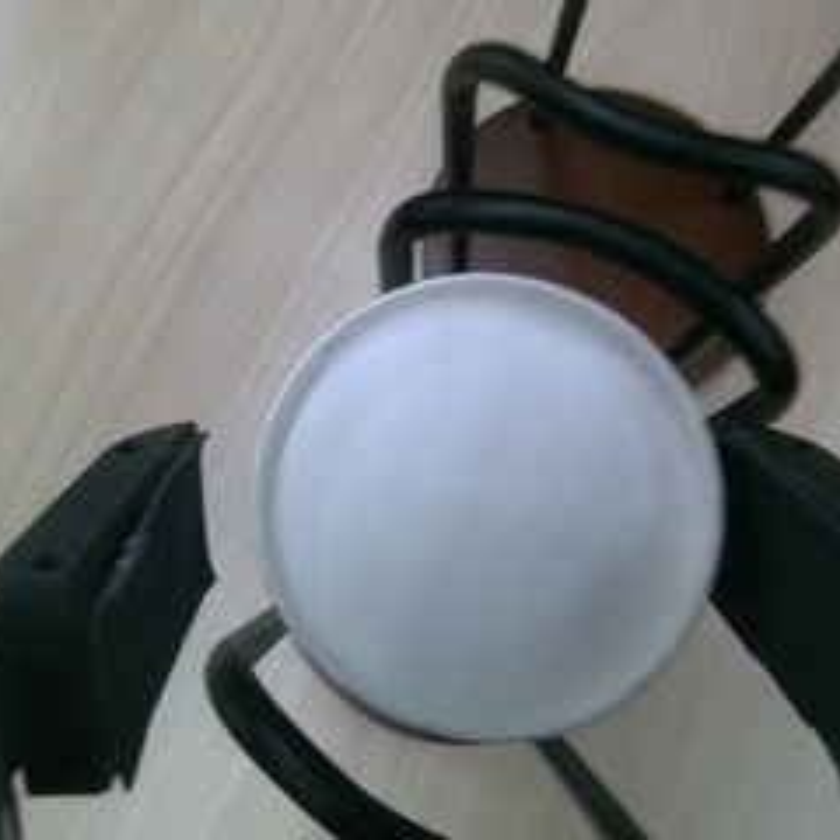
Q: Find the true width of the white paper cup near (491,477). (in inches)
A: ~2.1 in
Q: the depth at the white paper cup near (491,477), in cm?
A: ~9.6 cm
